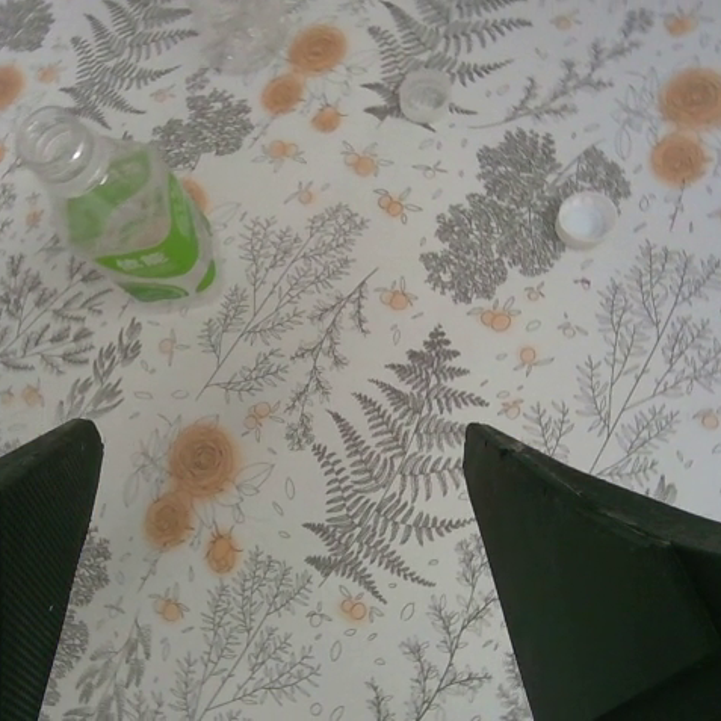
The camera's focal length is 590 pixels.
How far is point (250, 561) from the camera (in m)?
0.345
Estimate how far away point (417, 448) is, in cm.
33.9
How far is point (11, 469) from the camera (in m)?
0.105
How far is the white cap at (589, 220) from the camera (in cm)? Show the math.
Real size ≈ 3.4 cm
Endpoints: (556, 220), (615, 220)
Size in pixels = 615 − 556 = 59 px
Depth = focal length × real size / size in pixels = 590 × 3.4 / 59 = 34.0 cm
